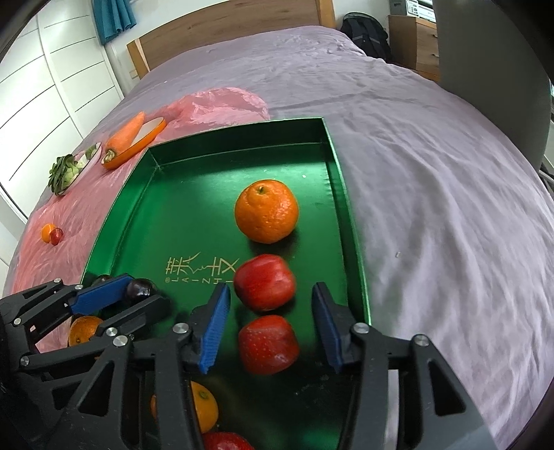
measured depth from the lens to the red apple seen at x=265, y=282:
0.11m.
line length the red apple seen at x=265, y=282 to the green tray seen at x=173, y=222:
0.12m.
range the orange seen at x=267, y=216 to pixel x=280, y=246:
0.03m.
